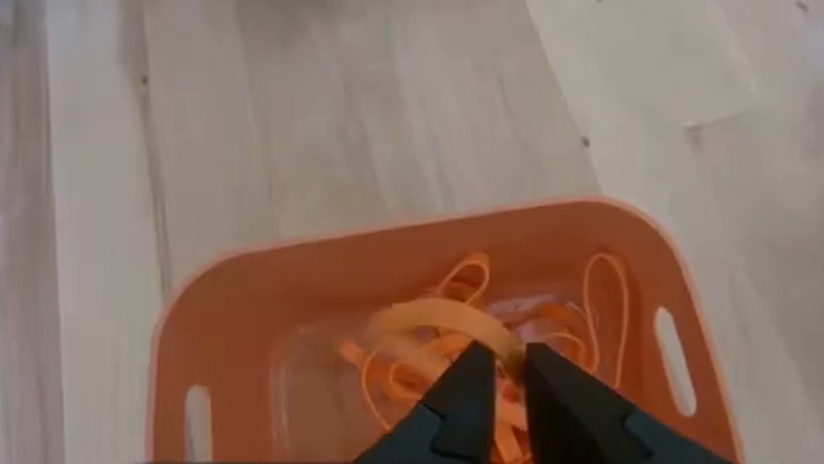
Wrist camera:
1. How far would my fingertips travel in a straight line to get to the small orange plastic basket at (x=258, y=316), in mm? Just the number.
103
